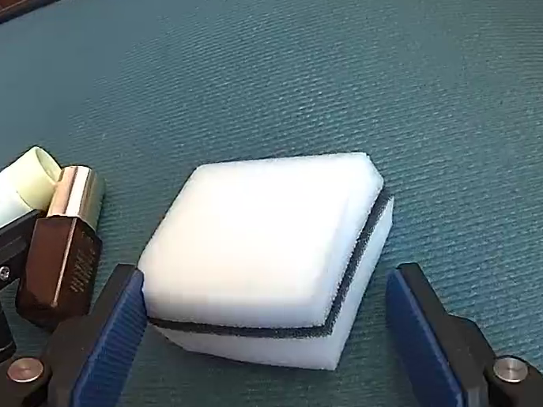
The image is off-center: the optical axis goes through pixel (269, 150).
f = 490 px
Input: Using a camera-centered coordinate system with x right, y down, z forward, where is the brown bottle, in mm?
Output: [-64, 36, 143]
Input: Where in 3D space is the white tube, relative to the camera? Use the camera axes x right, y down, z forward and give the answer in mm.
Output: [-92, 14, 170]
